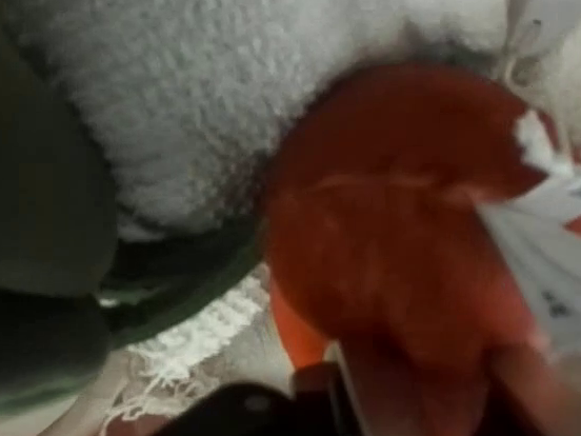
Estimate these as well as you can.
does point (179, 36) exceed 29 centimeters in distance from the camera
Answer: no
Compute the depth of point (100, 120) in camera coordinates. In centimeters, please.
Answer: 14.2 centimeters
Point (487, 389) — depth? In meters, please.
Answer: 0.122 meters
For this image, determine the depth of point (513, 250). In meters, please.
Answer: 0.127 meters
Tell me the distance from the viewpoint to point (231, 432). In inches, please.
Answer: 4.3 inches
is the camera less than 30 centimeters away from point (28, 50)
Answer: yes
